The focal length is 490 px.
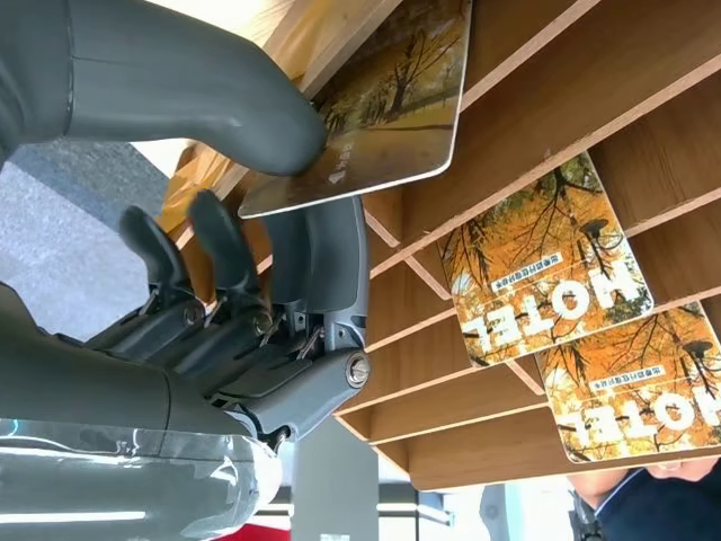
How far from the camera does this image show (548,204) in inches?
5.33

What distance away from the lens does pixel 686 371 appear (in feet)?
0.460

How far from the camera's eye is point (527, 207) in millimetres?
139

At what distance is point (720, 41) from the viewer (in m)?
0.096

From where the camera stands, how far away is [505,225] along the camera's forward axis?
0.144 meters

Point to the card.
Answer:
(384, 107)

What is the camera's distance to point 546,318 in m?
0.132

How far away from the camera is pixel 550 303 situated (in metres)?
0.131
